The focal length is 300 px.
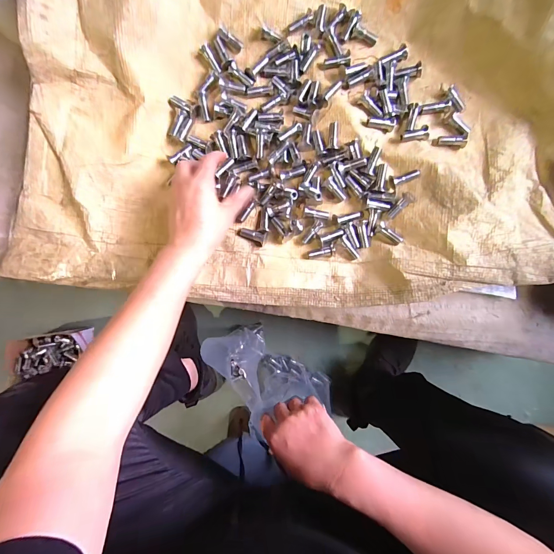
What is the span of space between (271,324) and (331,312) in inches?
11.49

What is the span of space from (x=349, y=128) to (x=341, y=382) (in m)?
0.528

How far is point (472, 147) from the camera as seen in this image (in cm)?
41.7

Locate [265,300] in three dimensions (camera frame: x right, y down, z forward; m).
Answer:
(-0.014, 0.030, 0.389)

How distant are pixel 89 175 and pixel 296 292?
11.47 inches

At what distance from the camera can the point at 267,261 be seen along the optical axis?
39.2cm

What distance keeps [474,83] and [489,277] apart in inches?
10.50

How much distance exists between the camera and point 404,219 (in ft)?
1.298

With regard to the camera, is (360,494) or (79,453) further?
(360,494)

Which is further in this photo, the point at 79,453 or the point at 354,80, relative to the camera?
the point at 354,80

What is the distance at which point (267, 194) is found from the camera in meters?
0.400

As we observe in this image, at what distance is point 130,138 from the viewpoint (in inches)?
14.99

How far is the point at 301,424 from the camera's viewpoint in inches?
13.59

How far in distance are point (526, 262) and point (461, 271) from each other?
8.5cm

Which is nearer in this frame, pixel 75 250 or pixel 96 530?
pixel 96 530

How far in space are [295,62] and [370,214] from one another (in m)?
0.234

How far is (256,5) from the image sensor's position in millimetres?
403

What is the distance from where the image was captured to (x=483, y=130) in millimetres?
415

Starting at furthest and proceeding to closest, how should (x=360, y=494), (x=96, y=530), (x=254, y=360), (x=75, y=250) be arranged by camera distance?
(x=254, y=360), (x=75, y=250), (x=360, y=494), (x=96, y=530)

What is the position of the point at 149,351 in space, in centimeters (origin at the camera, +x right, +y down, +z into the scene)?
(-11.7, 6.9, 27.8)

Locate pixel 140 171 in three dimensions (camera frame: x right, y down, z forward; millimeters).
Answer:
(-176, -137, 390)

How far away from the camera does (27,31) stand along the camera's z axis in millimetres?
339

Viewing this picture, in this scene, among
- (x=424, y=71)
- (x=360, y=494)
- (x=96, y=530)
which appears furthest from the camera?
(x=424, y=71)
